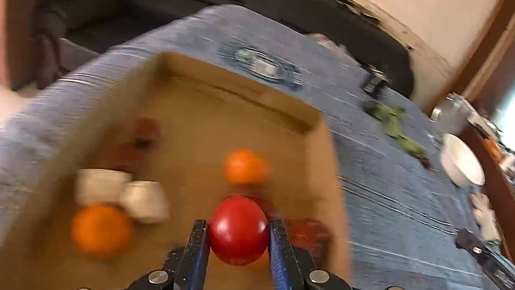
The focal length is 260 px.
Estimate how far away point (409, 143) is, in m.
0.419
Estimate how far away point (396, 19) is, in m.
1.211
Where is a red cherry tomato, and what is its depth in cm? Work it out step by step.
Pixel: (239, 226)
Edges: (238, 196), (238, 265)
Size in the image = 265 − 196 = 69 px
True size ≈ 3.2 cm
Depth = focal length × true size / size in the image = 260 × 3.2 / 69 = 12.1 cm
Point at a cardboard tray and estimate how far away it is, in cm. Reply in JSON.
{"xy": [211, 112], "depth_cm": 27.5}
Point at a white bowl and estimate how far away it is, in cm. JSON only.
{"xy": [458, 173], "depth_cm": 41.3}
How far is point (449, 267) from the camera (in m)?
0.255
